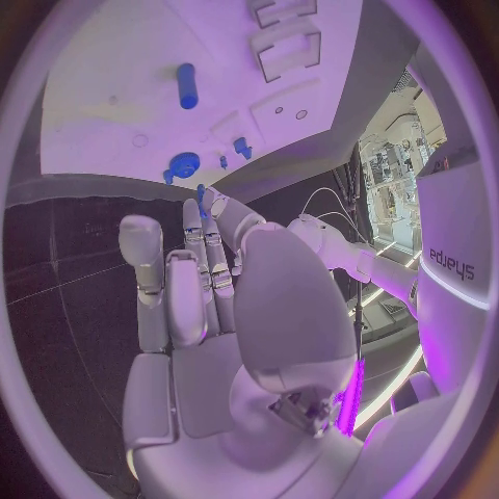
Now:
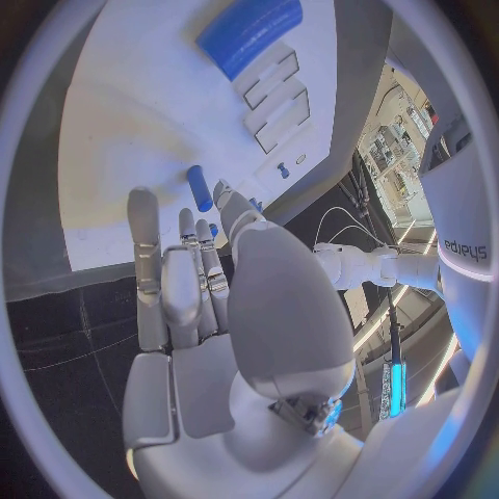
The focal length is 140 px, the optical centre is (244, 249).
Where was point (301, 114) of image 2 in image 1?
[311, 58]
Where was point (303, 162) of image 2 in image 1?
[303, 119]
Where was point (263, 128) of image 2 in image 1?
[269, 50]
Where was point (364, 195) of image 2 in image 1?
[355, 192]
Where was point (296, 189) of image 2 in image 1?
[290, 153]
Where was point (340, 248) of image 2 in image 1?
[324, 226]
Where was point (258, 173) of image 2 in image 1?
[254, 108]
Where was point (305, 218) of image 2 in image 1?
[292, 192]
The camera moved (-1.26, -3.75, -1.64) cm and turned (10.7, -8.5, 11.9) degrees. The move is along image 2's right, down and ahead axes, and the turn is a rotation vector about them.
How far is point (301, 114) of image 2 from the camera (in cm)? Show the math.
Match in image 1: (311, 58)
Lens distortion: too large to triangulate
Depth ≈ 12.1 cm
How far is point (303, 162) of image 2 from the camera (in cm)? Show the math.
Match in image 1: (303, 119)
Lens distortion: too large to triangulate
Depth ≈ 24.8 cm
